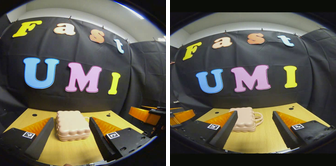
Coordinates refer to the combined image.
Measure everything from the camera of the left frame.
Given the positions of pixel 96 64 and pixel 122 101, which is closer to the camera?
pixel 96 64

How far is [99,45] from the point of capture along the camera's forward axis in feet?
2.575

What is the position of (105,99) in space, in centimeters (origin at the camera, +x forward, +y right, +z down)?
(88.9, 28.5, 22.7)

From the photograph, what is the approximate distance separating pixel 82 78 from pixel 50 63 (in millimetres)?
347

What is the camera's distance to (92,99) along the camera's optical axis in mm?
825

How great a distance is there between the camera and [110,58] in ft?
2.798

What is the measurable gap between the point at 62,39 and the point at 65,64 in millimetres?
316

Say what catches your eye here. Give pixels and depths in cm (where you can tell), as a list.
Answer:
- black cloth wall [67, 96]: 72.7 cm
- suitcase [72, 126]
- wooden table [72, 151]

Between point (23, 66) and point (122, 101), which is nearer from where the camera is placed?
point (23, 66)

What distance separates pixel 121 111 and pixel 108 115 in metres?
0.406

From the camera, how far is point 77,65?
0.704 meters

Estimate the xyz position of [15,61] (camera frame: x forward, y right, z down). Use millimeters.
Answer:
(468, -647, -247)

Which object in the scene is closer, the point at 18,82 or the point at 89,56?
the point at 18,82

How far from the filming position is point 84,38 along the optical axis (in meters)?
0.707

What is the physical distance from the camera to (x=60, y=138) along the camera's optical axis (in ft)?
1.091

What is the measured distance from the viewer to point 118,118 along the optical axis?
759 millimetres

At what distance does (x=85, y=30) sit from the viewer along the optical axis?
2.317ft

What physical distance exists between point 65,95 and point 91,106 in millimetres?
353
